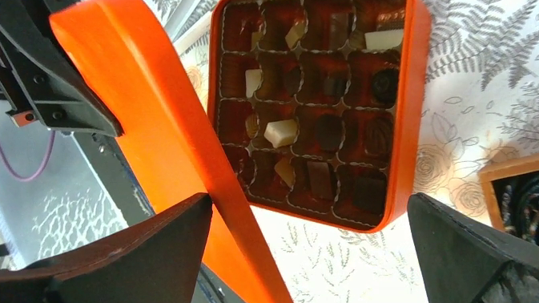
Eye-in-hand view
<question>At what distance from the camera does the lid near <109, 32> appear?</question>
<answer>approx. 118 mm</answer>
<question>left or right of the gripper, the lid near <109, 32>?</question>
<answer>left</answer>
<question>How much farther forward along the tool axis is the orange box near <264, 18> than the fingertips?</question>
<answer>approx. 207 mm</answer>
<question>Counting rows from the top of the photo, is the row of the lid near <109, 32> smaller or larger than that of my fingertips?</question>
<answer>smaller</answer>
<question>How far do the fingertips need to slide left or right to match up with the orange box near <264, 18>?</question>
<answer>41 mm to the left</answer>
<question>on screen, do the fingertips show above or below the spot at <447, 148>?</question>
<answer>below</answer>
